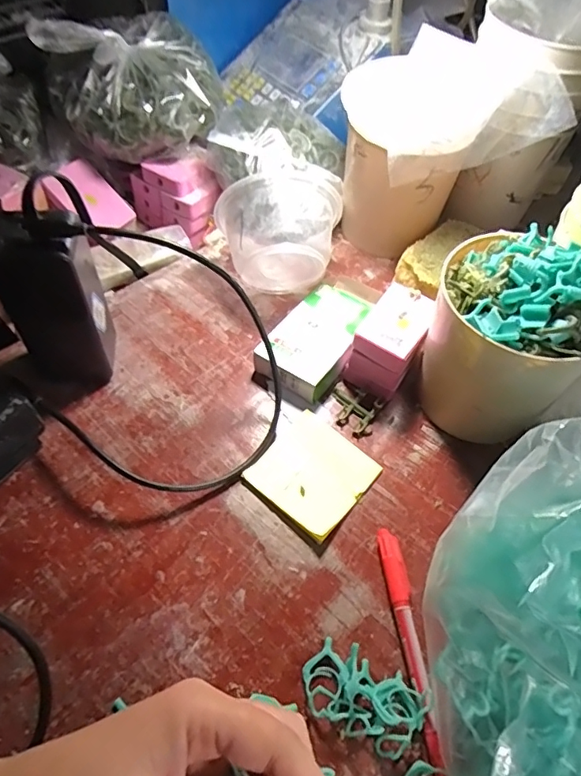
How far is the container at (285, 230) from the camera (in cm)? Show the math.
Edge pixels: (213, 214), (342, 214)
Physical span ≈ 11.8 cm
Span in pixels = 342 - 213 = 129 px
Focal length ≈ 500 px
Distance from the camera = focal length × physical span / span in pixels = 500 × 11.8 / 129 = 45.7 cm
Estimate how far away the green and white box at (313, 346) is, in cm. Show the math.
Edge pixels: (347, 290), (291, 400)
Physical span ≈ 10.5 cm
Span in pixels = √((347 - 291)² + (400 - 290)²) = 123 px
Distance from the camera = focal length × physical span / span in pixels = 500 × 10.5 / 123 = 42.7 cm
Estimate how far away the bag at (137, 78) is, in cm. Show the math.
Edge pixels: (46, 83), (222, 83)
Physical span ≈ 16.7 cm
Span in pixels = 222 - 46 = 176 px
Distance from the camera = focal length × physical span / span in pixels = 500 × 16.7 / 176 = 47.4 cm
